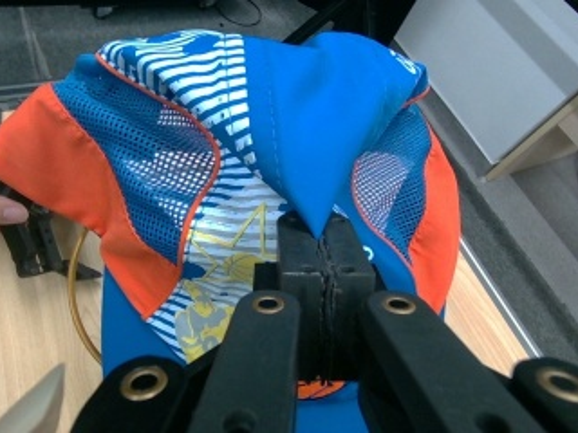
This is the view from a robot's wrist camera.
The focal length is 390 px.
**Question:** Which is farther out, point (40, 217) or point (206, 322)?
(A) point (40, 217)
(B) point (206, 322)
**Answer:** A

**Question:** How far away from the viewer does point (557, 244) sit?
(A) 871 millimeters
(B) 2554 millimeters
(C) 1491 millimeters
**Answer:** C

**Question:** For this image, determine the depth of point (542, 294).
(A) 2949 millimeters
(B) 6431 millimeters
(C) 1353 millimeters
**Answer:** C

**Question:** From where this photo was taken, how far away is point (512, 74)?
(A) 131 millimeters
(B) 286 millimeters
(C) 621 millimeters
(D) 1349 millimeters
**Answer:** D

**Question:** Which one is closer up, point (465, 300) or point (414, 266)?
(A) point (465, 300)
(B) point (414, 266)
**Answer:** B

